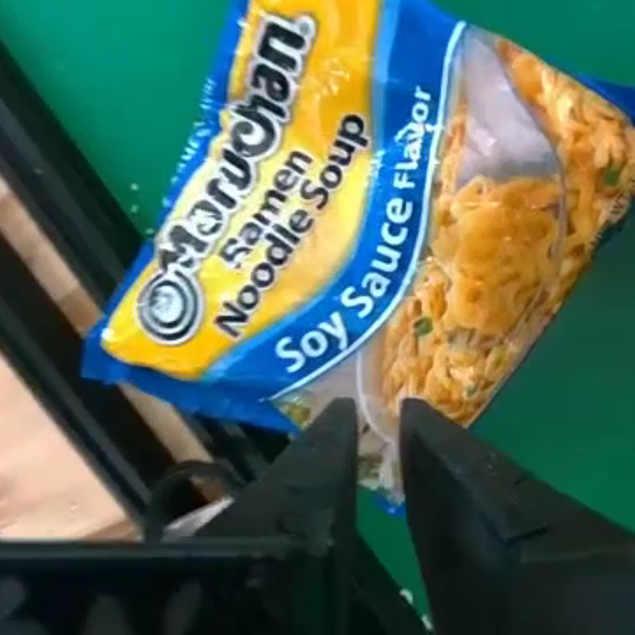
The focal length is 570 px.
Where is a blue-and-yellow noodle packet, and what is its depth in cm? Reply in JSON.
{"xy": [413, 173], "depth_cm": 14.0}
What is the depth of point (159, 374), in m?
0.163
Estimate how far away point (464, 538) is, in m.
0.071
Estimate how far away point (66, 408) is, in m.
0.202
